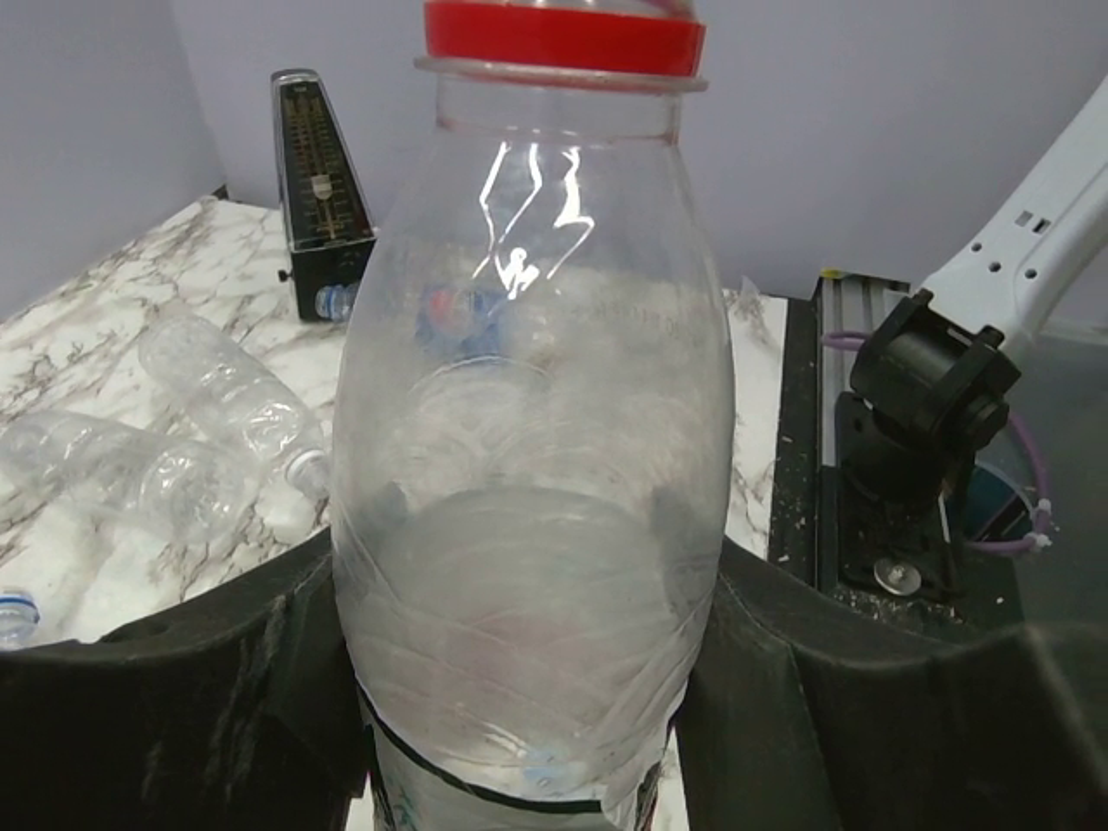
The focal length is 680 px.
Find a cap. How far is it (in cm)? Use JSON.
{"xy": [598, 35], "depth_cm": 6.6}
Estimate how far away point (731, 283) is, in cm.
76.3
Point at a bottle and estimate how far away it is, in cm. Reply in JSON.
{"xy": [537, 411], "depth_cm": 7.4}
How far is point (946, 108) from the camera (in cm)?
59.5
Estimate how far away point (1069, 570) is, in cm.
45.7
